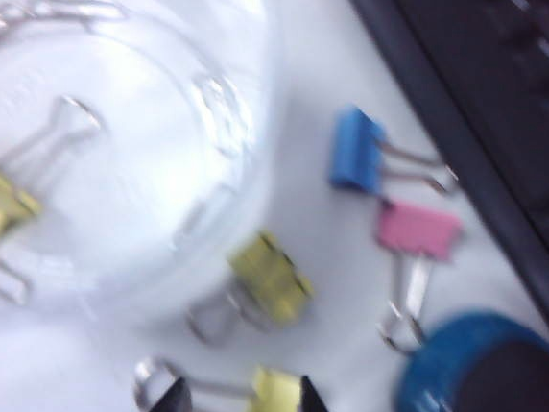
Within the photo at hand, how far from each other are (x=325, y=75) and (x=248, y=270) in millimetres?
77

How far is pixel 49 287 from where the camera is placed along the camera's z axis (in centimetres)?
12.6

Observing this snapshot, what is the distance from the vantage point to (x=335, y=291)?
14.5 cm

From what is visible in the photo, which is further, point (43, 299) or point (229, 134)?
point (229, 134)

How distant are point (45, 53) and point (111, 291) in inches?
2.99

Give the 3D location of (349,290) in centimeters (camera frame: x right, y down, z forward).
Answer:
(2.5, 2.8, 14.6)

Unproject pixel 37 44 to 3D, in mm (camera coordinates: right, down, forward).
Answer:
(-73, -50, 138)

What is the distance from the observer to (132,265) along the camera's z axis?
0.132 meters

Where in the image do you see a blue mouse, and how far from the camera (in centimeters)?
[484,381], 11.8 centimeters

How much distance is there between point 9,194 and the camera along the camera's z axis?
0.126 metres

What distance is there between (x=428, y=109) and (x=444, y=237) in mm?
46

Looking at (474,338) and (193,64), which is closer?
(474,338)

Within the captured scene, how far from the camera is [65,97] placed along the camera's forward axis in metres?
0.137

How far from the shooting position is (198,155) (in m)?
0.143

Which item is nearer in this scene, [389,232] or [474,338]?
[474,338]

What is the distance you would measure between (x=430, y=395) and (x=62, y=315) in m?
0.107

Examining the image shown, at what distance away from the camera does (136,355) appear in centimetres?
12.8

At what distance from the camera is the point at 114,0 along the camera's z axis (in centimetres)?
14.6
